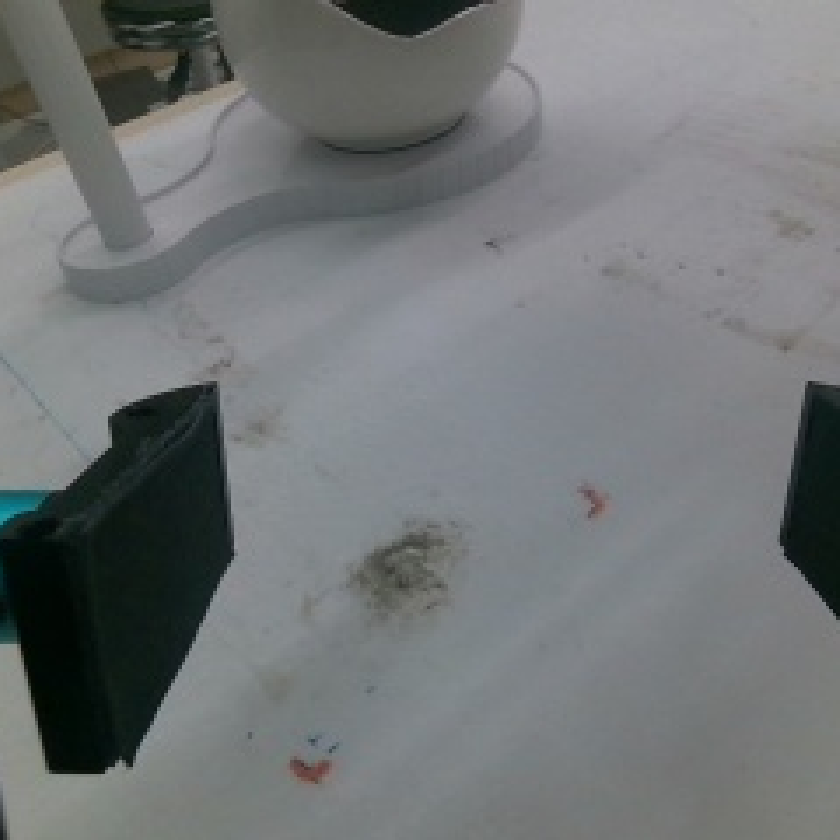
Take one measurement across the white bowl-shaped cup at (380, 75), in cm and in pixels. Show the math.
True size ≈ 11.2 cm
Opposite edges: (236, 75), (495, 75)
Size in the image = 495 - 236 = 259 px
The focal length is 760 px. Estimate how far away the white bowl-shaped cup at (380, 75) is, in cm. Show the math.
Distance = focal length * true size / size in the image = 760 * 11.2 / 259 = 32.9 cm
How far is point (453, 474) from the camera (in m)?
0.22
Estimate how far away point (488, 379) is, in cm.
25.3
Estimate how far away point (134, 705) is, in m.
0.08
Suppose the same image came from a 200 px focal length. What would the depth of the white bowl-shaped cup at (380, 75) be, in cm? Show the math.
Distance = focal length * true size / size in the image = 200 * 11.2 / 259 = 8.6 cm
